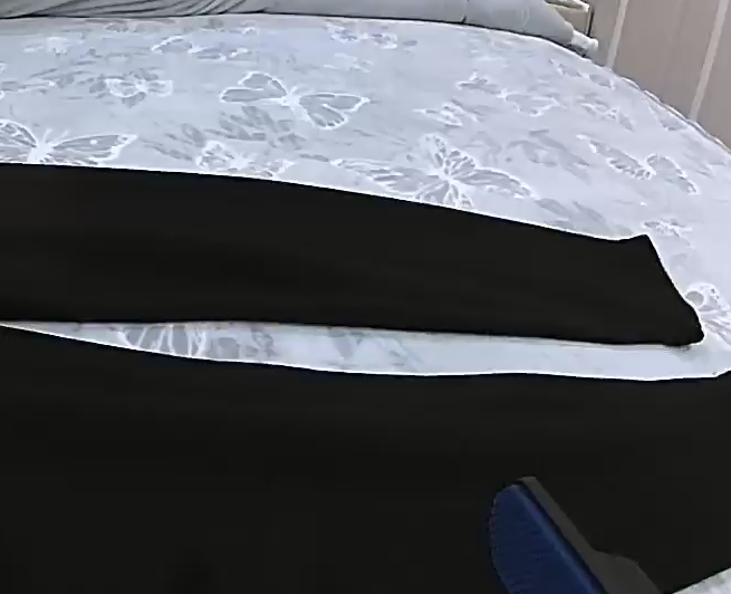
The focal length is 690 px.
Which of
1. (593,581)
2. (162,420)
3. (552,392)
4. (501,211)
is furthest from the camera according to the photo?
(501,211)

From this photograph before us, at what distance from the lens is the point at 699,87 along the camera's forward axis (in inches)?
62.39

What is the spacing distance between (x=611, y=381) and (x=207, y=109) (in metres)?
0.43

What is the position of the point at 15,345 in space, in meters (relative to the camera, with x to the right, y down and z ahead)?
(-0.161, 0.023, 0.289)

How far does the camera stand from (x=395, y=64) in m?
0.84

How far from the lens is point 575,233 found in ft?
1.61

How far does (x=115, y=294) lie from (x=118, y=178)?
12.3cm

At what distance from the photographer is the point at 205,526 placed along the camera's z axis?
0.789 feet

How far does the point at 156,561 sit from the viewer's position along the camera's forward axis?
22.4 centimetres

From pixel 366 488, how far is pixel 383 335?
0.372ft

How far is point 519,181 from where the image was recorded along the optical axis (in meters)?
0.58

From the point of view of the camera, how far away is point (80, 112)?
55.0 centimetres

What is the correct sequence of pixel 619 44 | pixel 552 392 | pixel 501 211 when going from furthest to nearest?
pixel 619 44 → pixel 501 211 → pixel 552 392

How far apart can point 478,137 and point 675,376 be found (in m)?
0.34

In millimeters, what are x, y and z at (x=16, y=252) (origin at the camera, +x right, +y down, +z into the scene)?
(-189, -24, 340)

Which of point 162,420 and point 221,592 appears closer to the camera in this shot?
point 221,592

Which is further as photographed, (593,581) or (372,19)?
(372,19)

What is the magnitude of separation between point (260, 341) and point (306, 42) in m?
0.63

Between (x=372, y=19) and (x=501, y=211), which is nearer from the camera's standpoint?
(x=501, y=211)

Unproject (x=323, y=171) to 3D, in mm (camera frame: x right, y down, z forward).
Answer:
(-31, -96, 525)

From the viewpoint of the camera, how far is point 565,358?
38.3 cm

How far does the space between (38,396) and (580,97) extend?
80.7 cm

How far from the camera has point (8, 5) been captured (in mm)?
779
